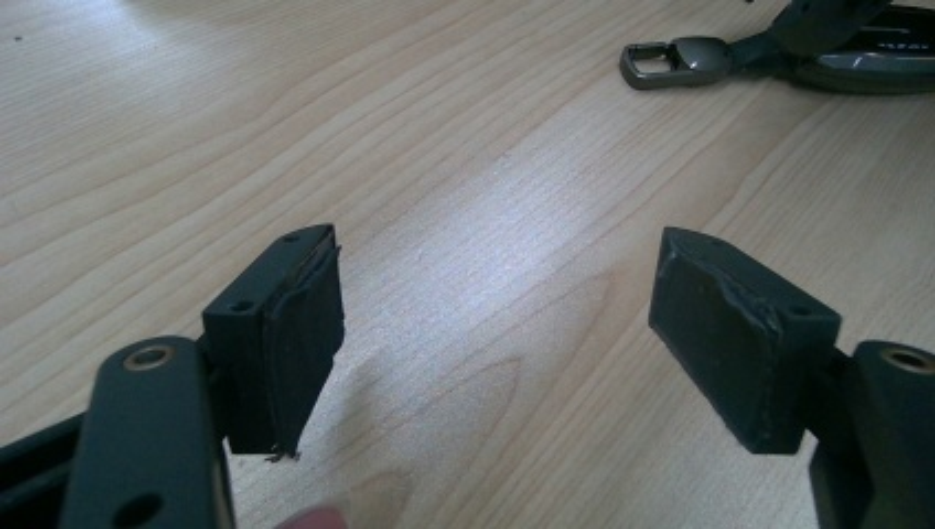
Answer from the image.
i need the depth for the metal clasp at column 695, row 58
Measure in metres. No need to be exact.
roughly 0.18 m
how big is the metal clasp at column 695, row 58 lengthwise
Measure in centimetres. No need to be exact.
roughly 4 cm
